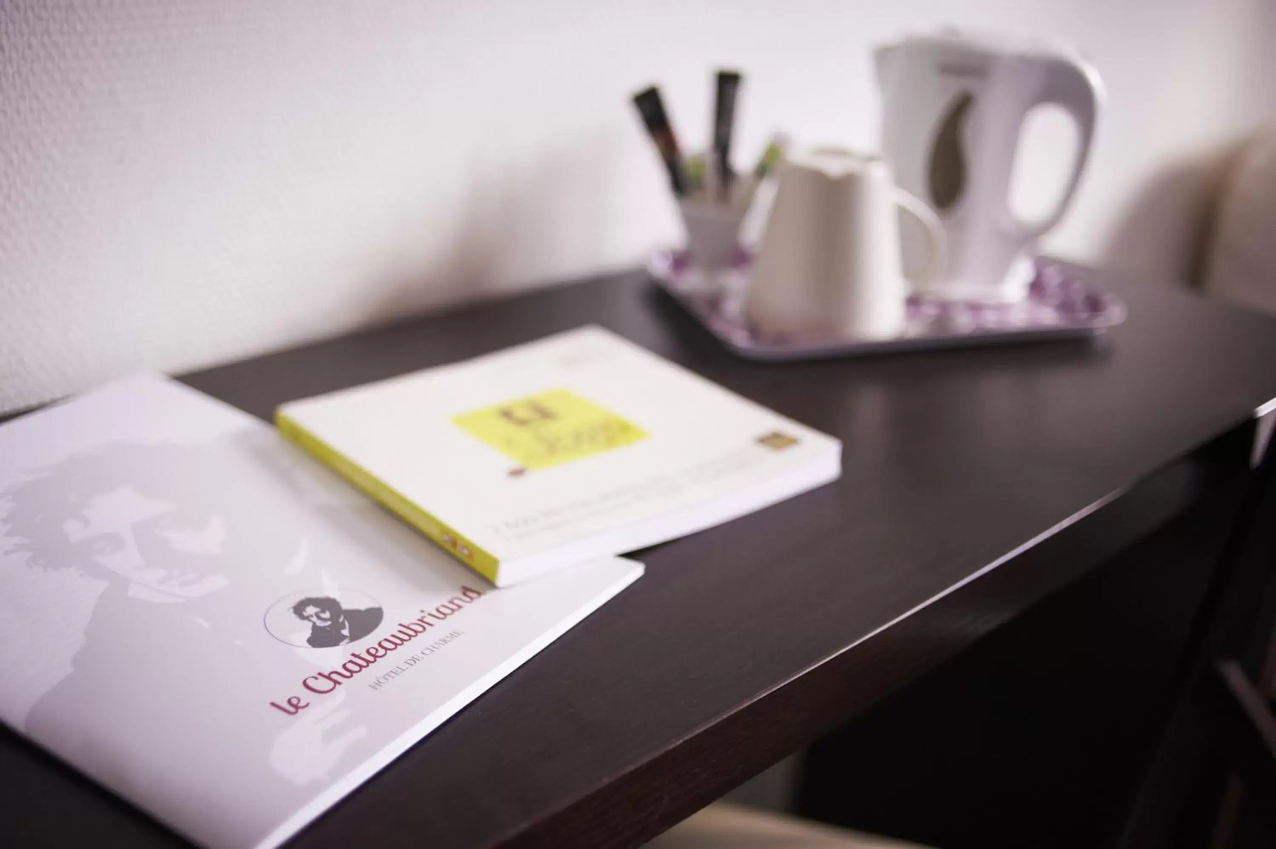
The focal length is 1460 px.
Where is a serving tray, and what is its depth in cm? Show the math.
Location: (923, 315)
Endpoints: (651, 273), (1122, 319)
Span in pixels = sqrt((1122 - 651)^2 + (319 - 273)^2) = 473 px
True span ≈ 29.4 cm
Distance from the camera = focal length * true span / span in pixels = 1460 * 29.4 / 473 = 90.7 cm
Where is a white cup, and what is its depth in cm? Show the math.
Location: (836, 248)
Endpoints: (810, 332), (867, 156)
Span in pixels = sqrt((867 - 810)^2 + (332 - 156)^2) = 185 px
True span ≈ 10.5 cm
Distance from the camera = focal length * true span / span in pixels = 1460 * 10.5 / 185 = 82.9 cm
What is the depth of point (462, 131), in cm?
86.7
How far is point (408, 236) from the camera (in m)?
0.869
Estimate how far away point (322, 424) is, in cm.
71.5
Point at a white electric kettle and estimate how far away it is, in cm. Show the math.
Location: (979, 144)
Endpoints: (974, 37), (981, 297)
Span in pixels = sqrt((981 - 974)^2 + (297 - 37)^2) = 260 px
True span ≈ 16.3 cm
Distance from the camera = focal length * true span / span in pixels = 1460 * 16.3 / 260 = 91.5 cm
